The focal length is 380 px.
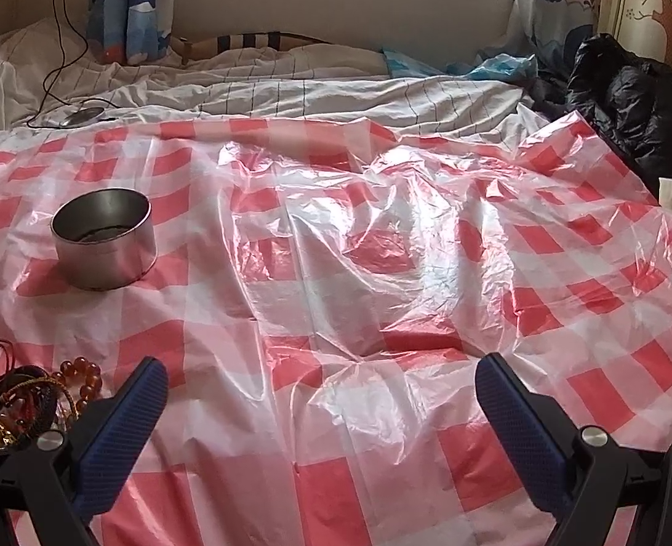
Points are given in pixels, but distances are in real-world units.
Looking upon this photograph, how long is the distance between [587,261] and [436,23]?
41.55 inches

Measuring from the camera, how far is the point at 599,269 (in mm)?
381

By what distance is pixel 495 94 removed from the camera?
849mm

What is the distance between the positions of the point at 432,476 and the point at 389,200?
0.309 meters

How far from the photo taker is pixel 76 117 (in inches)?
23.13

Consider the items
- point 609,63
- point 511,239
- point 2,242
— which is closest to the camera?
point 2,242

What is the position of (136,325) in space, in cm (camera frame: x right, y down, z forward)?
(-14.6, 4.0, 25.0)

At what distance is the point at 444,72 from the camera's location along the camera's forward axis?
108.6cm

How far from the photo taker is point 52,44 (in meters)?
0.618

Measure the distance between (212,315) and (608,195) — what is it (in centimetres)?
64.6

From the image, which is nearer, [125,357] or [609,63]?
[125,357]

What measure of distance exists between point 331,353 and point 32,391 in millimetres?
209

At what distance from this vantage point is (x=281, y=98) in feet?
2.371

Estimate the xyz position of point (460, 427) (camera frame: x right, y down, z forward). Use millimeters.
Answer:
(76, 94, 209)

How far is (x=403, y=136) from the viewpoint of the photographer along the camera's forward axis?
628mm

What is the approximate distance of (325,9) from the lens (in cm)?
96.8

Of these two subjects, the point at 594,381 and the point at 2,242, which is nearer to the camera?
the point at 594,381

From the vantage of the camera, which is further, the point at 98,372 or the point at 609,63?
the point at 609,63

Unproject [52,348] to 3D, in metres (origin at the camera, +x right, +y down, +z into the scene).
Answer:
(-0.210, 0.060, 0.220)

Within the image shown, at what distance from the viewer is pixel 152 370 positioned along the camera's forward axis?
99 mm

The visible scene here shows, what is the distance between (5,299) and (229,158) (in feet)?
1.128

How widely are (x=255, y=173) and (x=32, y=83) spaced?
0.695 meters

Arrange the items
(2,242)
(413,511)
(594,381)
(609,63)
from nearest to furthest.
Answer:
1. (413,511)
2. (594,381)
3. (2,242)
4. (609,63)
